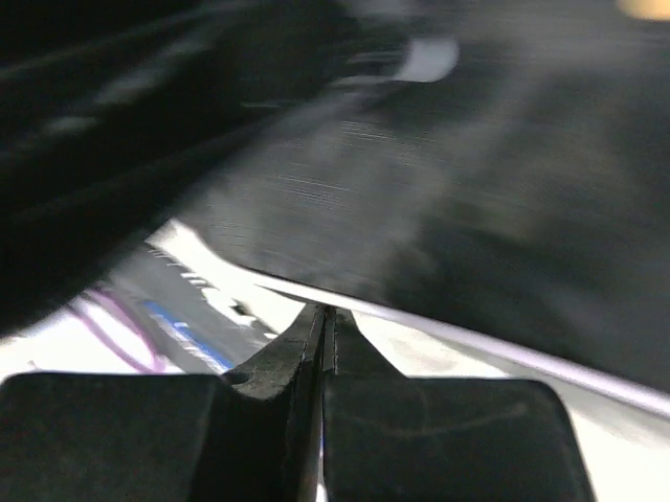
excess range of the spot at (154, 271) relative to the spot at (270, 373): 18.6 centimetres
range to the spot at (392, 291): 14.2 centimetres
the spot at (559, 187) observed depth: 9.7 centimetres
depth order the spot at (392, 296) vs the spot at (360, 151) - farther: the spot at (392, 296)
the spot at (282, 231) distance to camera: 16.0 centimetres
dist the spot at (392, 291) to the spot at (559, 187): 6.4 centimetres
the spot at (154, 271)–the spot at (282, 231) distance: 14.2 centimetres
